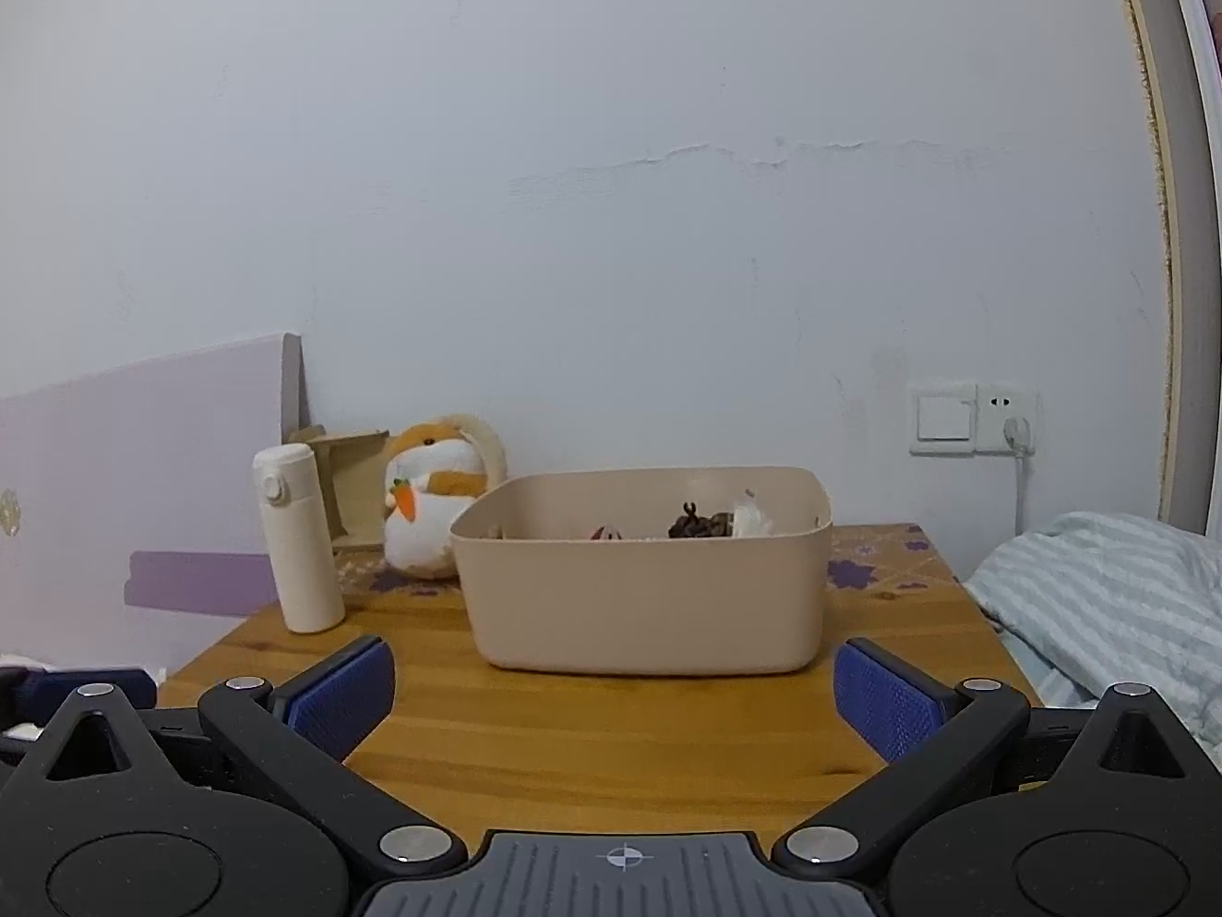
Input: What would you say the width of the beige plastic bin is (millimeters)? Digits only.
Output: 271
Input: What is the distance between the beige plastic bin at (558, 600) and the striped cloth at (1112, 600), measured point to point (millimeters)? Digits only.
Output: 487
